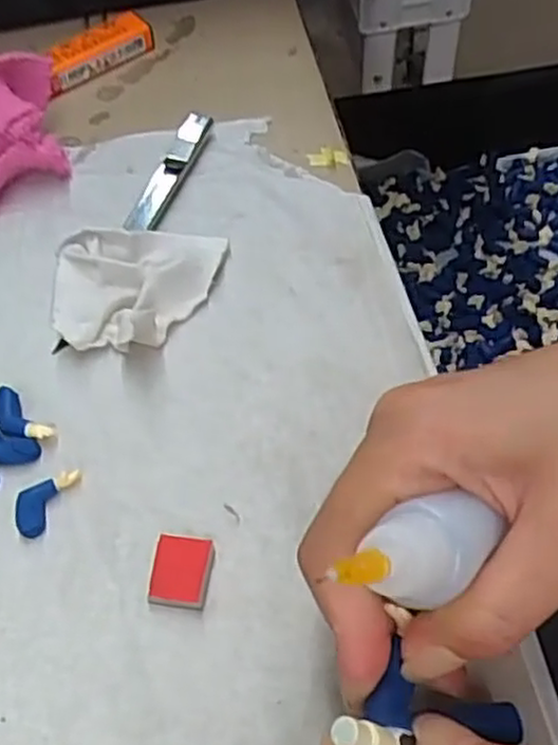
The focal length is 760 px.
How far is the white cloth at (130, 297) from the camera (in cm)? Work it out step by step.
Edges: (57, 258), (226, 258)
Physical size ≈ 6.7 cm
Apparent size = 226 − 57 = 169 px
Depth = focal length × physical size / apparent size = 760 × 6.7 / 169 = 30.1 cm
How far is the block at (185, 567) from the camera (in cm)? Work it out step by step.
Edges: (187, 536), (175, 607)
Physical size ≈ 2.3 cm
Apparent size = √((187 − 175)² + (607 − 536)²) = 72 px
Depth = focal length × physical size / apparent size = 760 × 2.3 / 72 = 24.3 cm
